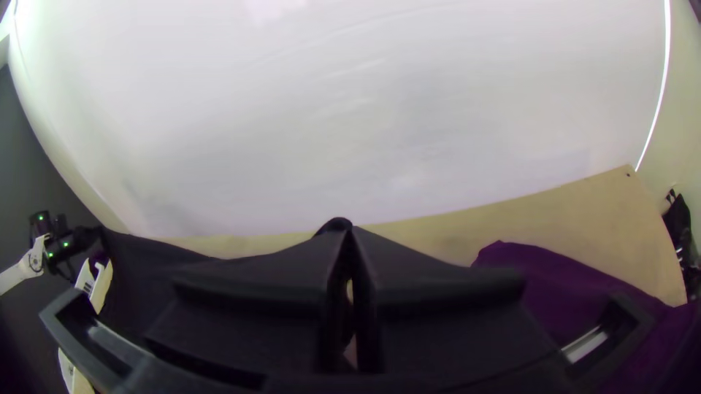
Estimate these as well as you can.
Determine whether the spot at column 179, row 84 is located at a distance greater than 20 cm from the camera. Yes.
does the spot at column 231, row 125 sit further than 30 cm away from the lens Yes.
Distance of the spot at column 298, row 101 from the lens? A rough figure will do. 33 cm.
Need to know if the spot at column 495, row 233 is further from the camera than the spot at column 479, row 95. No.
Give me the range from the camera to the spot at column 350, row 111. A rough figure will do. 33 cm.
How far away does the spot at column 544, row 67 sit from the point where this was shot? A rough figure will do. 25 cm.
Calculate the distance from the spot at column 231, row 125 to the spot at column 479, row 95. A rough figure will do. 37 cm.
